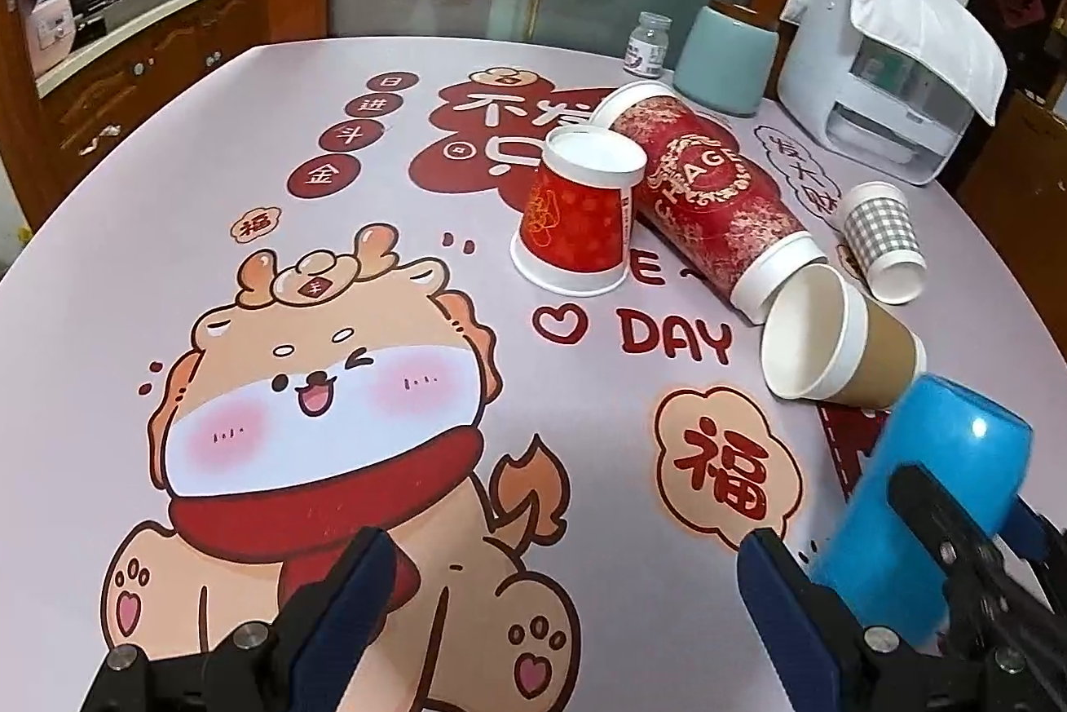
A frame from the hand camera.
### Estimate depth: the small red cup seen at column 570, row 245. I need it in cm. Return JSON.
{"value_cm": 25.5}

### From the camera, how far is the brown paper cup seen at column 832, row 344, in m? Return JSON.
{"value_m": 0.217}

